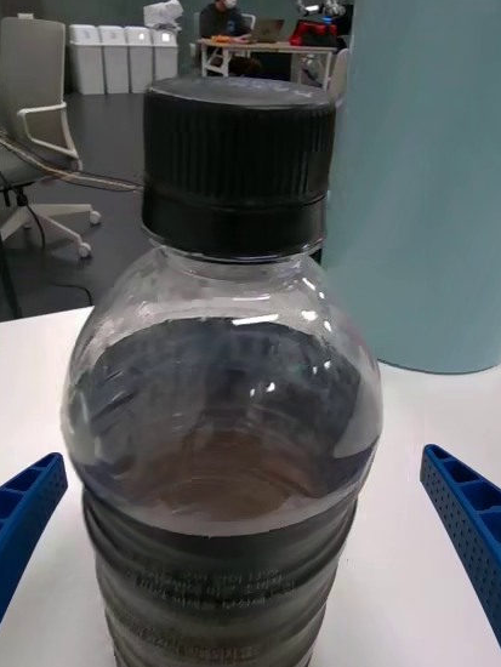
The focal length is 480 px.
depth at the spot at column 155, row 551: 8.6 centimeters
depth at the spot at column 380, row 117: 24.7 centimeters
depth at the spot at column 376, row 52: 23.7 centimeters
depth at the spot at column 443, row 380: 30.7 centimeters
